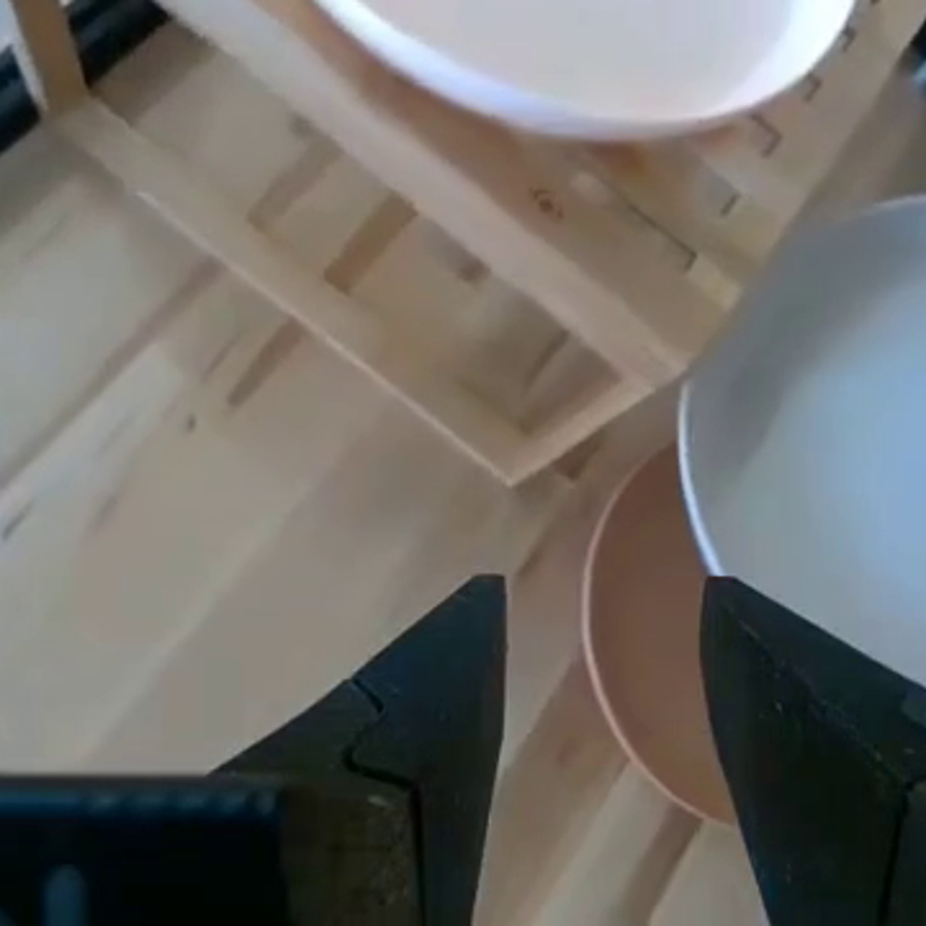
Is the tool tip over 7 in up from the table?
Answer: yes
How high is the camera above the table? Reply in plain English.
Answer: It's 13.9 in up.
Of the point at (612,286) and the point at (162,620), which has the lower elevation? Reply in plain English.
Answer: The point at (162,620) is lower.
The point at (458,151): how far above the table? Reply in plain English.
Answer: It's 6.6 in up.
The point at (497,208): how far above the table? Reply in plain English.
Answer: It's 6.6 in up.
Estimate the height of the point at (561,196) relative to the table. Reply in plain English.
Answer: Its height is 6.6 in.
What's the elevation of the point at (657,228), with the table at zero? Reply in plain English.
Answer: It's 6.6 in up.
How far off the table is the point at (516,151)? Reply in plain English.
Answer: Its height is 6.6 in.
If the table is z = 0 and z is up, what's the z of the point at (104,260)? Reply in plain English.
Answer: It's 0.0 in up.
